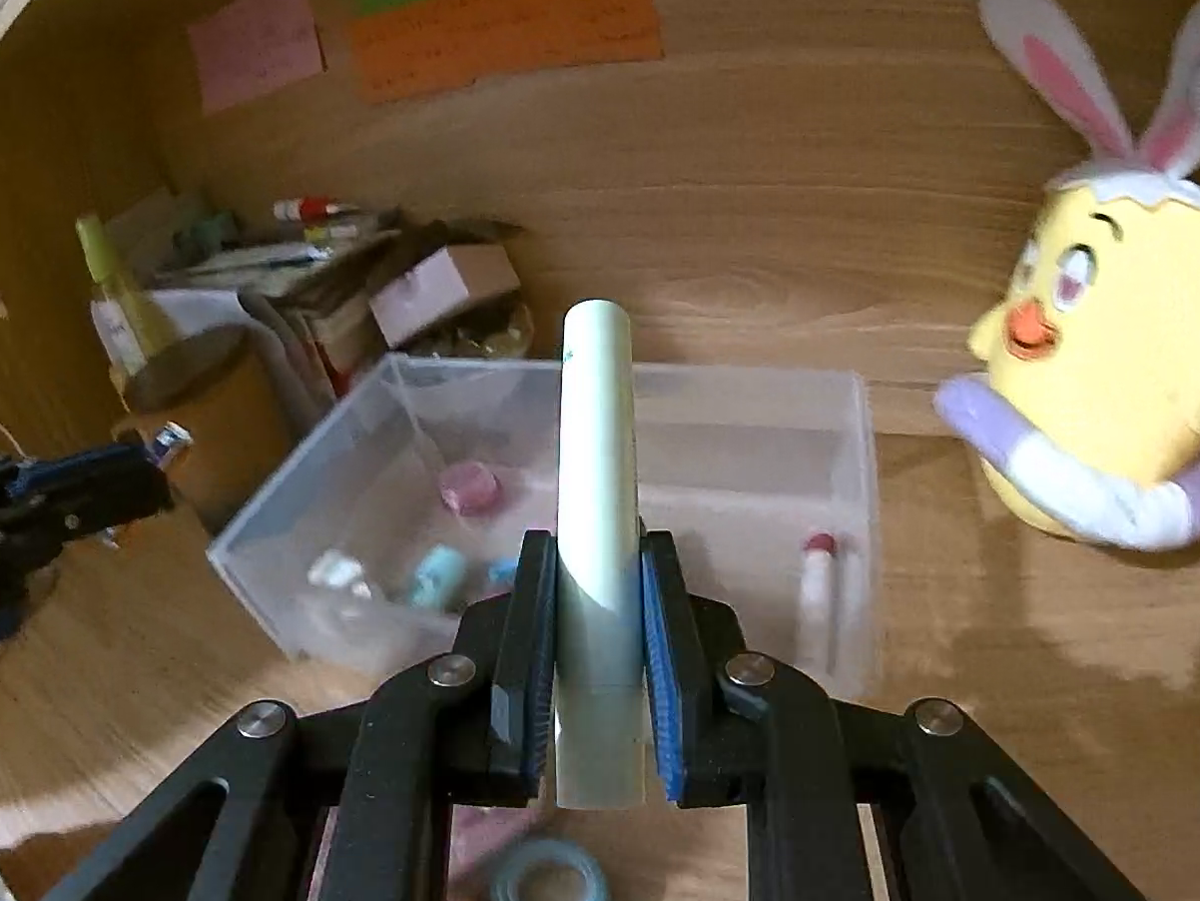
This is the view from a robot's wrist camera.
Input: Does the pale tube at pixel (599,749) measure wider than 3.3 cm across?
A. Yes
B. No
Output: B. No
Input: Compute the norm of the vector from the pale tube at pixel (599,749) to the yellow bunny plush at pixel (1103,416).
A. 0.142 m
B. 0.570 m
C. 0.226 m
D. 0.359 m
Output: C. 0.226 m
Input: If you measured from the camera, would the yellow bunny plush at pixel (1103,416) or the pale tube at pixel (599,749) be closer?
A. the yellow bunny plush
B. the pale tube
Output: B. the pale tube
